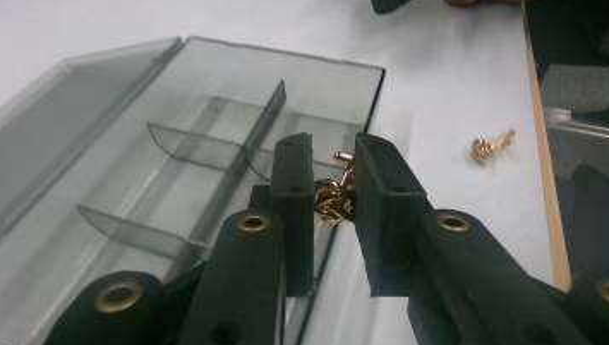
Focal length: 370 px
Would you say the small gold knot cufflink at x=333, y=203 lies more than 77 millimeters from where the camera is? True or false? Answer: true
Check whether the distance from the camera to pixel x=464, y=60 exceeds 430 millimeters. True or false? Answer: false
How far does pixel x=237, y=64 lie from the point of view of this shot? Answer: 231 millimeters
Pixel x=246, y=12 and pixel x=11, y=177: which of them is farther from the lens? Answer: pixel x=246, y=12
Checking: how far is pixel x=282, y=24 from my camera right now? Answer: 323 millimeters
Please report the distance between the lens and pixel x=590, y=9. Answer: 317 millimeters
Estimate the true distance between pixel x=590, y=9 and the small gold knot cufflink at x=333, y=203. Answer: 352 millimeters
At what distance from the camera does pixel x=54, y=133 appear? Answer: 242 millimeters
